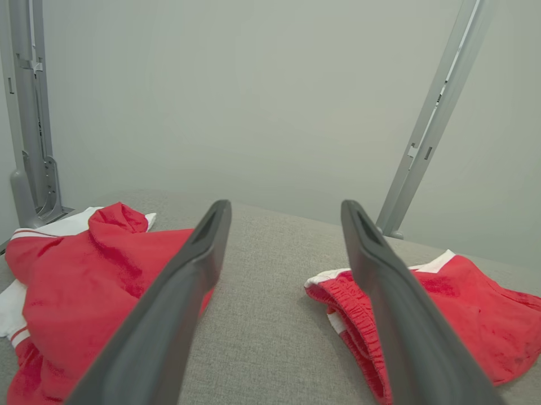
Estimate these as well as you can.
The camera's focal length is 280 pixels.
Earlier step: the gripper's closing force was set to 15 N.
[request] Quick one: the point located at (479, 314) nearer the lens than pixel (498, 159)?
[reply] Yes
[request] Range to pixel (140, 65)? Use centimetres.
[reply] 67.9 centimeters
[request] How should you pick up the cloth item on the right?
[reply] Pinch a raised fold and lift gently
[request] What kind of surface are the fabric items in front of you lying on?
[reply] A grey, fabric-like surface
[request] Please report the distance between the lens and pixel (124, 95). Use centimetres.
[reply] 71.4 centimeters
[request] Which of the two, pixel (128, 63) or pixel (359, 372), is further from the camera?
[reply] Pixel (128, 63)
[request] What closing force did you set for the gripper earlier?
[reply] 15 N
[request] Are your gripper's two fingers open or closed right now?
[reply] The two fingers are open, with a gap between them.
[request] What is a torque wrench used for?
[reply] It tightens bolts or nuts to a specific torque.
